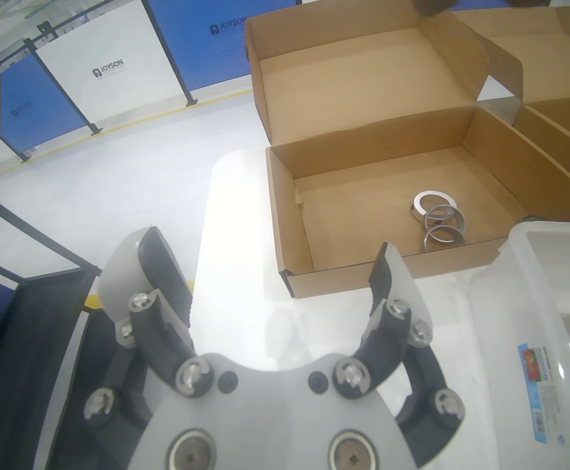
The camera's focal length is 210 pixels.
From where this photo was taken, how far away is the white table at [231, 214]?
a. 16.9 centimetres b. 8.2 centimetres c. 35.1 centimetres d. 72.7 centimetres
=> c
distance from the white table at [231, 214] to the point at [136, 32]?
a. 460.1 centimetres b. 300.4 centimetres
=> b
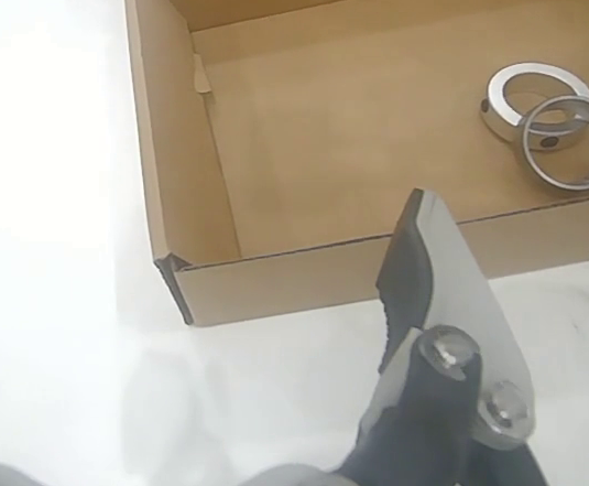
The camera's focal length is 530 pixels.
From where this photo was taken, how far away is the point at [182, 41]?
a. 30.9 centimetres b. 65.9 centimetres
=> a
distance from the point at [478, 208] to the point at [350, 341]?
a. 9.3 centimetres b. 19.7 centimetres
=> a
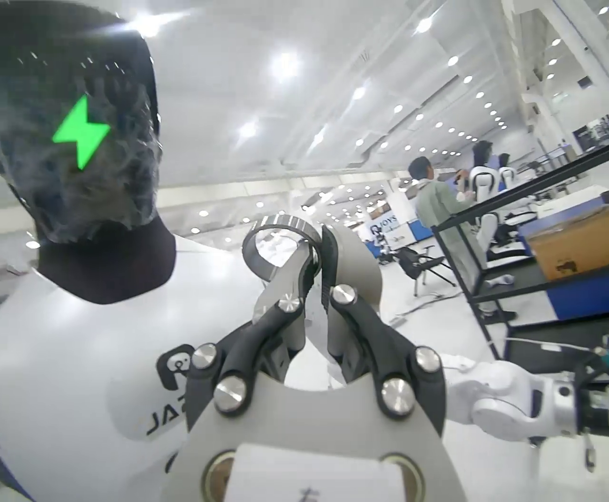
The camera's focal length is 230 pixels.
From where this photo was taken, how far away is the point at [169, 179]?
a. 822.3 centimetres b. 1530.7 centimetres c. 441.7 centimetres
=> c
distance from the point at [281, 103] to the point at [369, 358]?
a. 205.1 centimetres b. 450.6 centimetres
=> b
